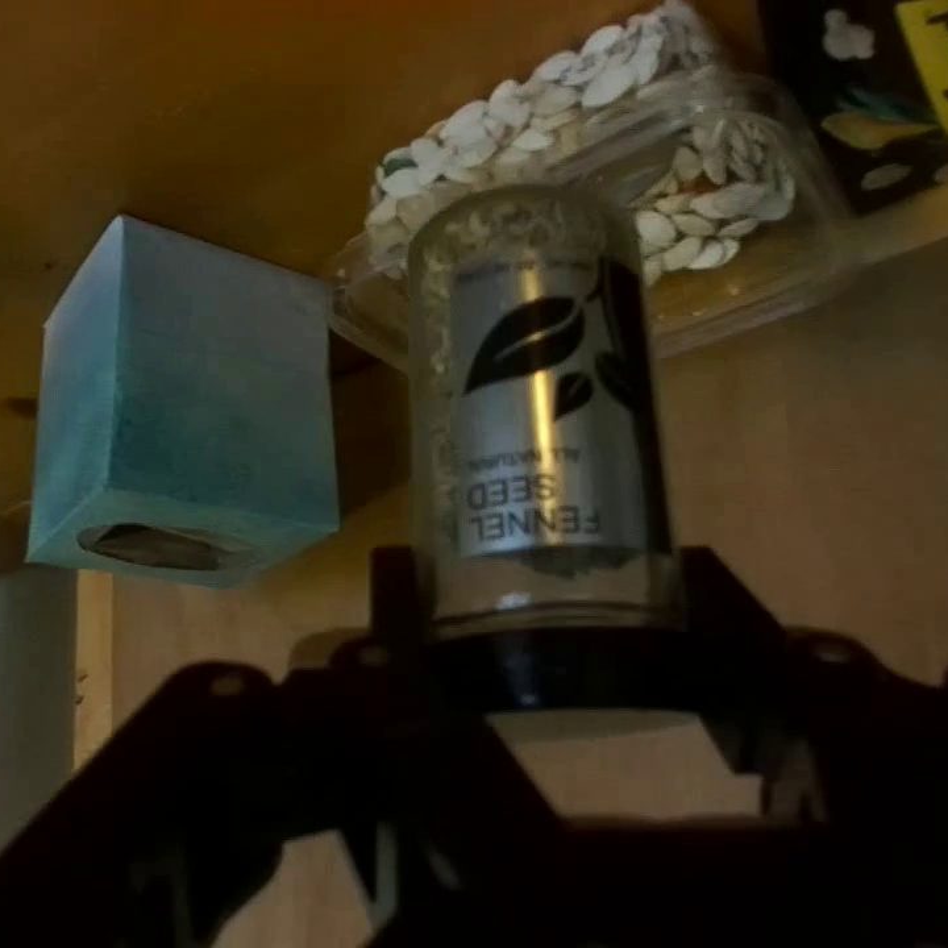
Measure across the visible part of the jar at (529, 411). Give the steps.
Actual span ≈ 4.0 cm
Edges: (412, 425), (652, 397)
Apparent span = √((652 − 412)² + (425 − 397)²) = 242 px
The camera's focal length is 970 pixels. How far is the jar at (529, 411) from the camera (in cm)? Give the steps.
Distance = focal length × actual span ÷ apparent span = 970 × 4.0 ÷ 242 = 16.0 cm
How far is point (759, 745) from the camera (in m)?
0.133
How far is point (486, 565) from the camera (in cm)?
14.7
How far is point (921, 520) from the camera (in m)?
0.364
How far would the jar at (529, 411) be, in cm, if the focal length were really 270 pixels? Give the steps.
Distance = focal length × actual span ÷ apparent span = 270 × 4.0 ÷ 242 = 4.5 cm
